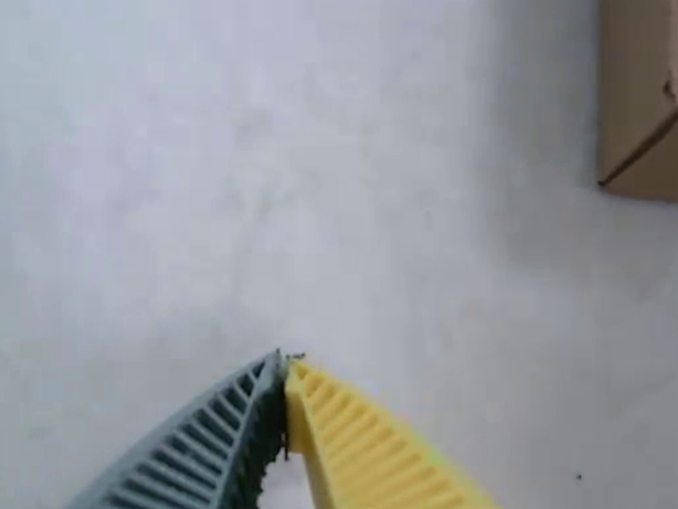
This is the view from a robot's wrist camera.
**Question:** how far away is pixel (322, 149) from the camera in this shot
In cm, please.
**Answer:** 16.8 cm

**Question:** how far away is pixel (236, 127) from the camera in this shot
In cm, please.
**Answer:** 16.9 cm

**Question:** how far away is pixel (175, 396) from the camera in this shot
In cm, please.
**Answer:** 14.4 cm

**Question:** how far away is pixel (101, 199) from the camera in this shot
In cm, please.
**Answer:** 16.0 cm

